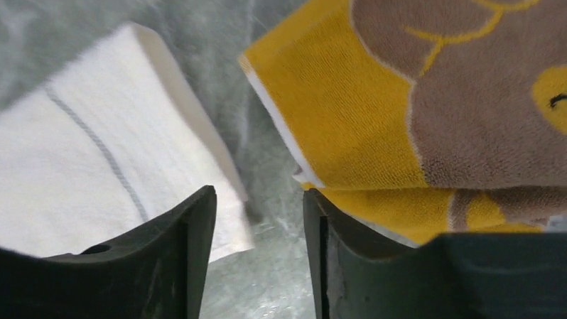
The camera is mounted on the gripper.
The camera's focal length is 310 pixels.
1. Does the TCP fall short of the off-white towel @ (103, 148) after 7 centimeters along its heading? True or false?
false
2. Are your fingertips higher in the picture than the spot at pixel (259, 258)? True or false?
true
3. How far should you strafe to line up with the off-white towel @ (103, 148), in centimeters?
11.0 centimeters to the left
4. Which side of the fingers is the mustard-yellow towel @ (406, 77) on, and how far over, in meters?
0.077 meters to the right
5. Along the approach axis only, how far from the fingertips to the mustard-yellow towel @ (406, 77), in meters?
0.055 meters
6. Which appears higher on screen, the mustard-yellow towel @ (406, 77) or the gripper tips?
the mustard-yellow towel @ (406, 77)
